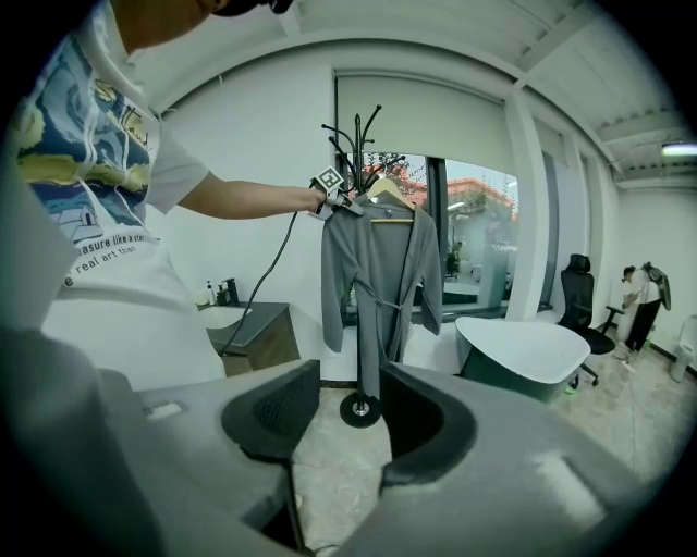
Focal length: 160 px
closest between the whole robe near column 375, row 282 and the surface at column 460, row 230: The whole robe near column 375, row 282
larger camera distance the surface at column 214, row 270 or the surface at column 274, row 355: The surface at column 214, row 270
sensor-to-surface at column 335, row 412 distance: 0.950 metres
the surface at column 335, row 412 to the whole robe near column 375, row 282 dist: 1.012 metres
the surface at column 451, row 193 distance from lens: 1.044 metres
